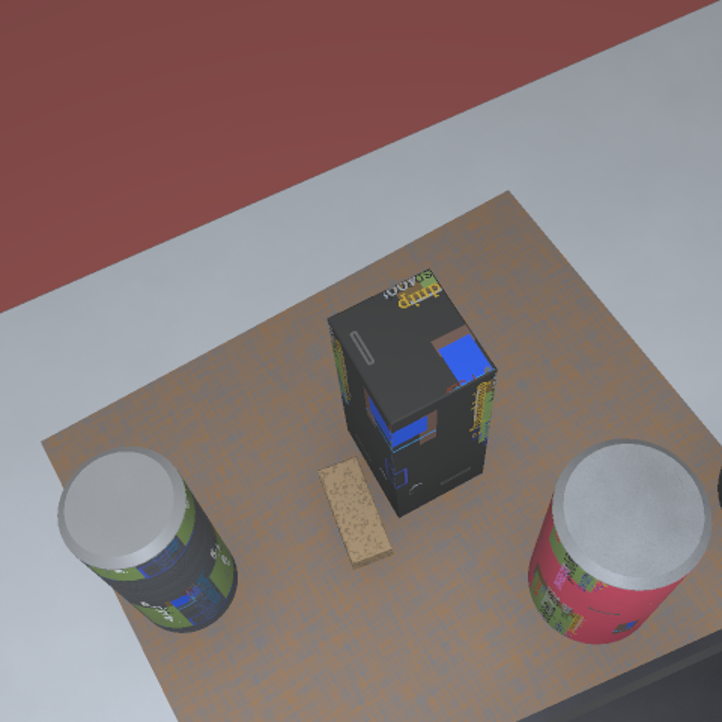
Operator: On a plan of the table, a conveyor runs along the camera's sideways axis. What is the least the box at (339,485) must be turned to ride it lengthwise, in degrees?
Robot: approx. 70 deg
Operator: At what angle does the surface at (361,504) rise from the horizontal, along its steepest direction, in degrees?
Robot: approx. 0 deg
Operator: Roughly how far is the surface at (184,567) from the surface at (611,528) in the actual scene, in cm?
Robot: approx. 18 centimeters
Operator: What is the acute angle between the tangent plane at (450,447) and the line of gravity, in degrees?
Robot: approx. 0 deg
